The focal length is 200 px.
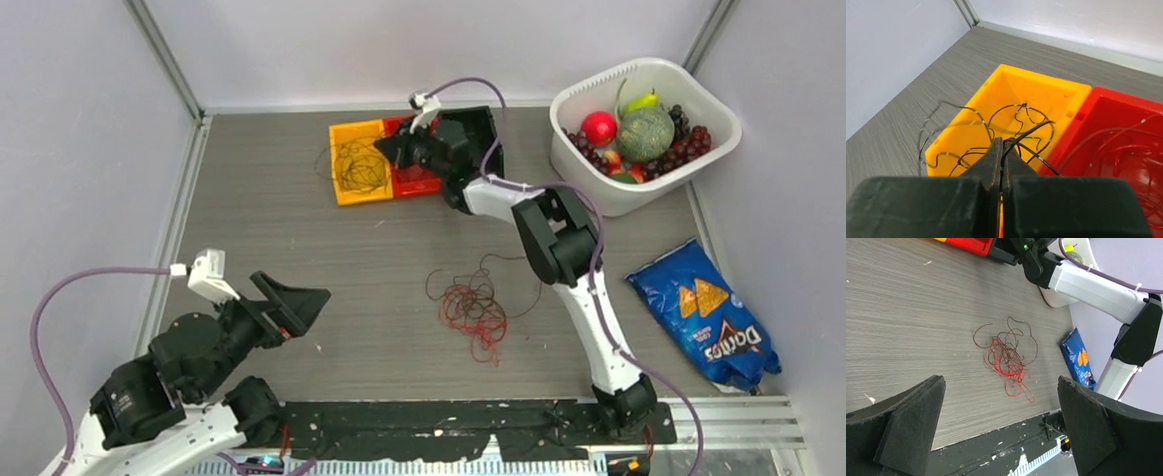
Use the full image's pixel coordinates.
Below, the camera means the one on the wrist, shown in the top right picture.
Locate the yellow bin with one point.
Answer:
(1066,99)

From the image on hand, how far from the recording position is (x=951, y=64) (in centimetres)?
45.8

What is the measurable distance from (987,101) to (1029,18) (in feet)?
0.84

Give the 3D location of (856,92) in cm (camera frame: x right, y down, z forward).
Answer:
(-36.4, -6.6, 48.9)

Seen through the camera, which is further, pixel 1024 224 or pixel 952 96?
pixel 952 96

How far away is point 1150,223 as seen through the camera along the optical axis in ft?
0.53

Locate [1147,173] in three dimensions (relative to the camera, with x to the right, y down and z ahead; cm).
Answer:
(13.1, 5.0, 18.0)

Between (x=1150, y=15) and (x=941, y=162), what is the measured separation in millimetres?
293

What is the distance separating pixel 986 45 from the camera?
44.5cm

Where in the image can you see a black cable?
[1031, 131]

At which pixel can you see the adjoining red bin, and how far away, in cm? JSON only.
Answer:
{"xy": [1127, 107], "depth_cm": 15.1}

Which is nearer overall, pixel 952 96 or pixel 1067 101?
pixel 1067 101

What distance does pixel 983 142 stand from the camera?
9.88 inches

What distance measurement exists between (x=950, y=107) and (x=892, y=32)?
0.28 meters

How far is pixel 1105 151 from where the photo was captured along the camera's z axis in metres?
0.19

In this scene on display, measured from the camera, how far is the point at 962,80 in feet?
1.32

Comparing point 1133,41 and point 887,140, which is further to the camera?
point 887,140

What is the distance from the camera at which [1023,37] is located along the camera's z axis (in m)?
0.41

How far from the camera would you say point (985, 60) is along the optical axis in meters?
0.41

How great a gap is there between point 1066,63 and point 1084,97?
0.521 ft
